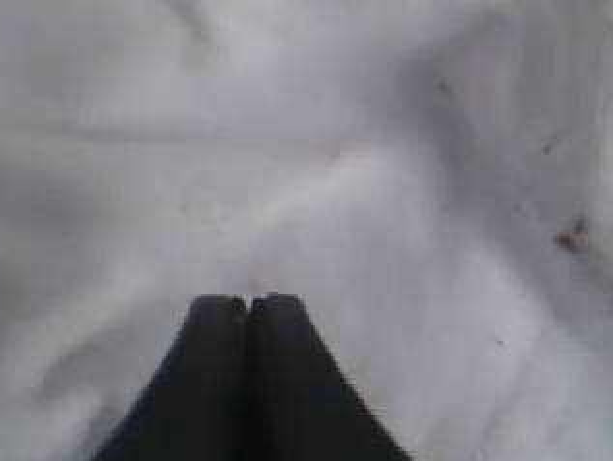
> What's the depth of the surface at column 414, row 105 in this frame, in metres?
0.177 m.
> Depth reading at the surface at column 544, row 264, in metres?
0.175 m.
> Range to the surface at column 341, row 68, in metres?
0.177 m.
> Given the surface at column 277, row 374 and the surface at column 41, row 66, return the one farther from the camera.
The surface at column 41, row 66.
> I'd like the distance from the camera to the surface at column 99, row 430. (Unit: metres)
0.197 m.
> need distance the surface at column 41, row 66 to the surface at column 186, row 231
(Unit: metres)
0.045 m.
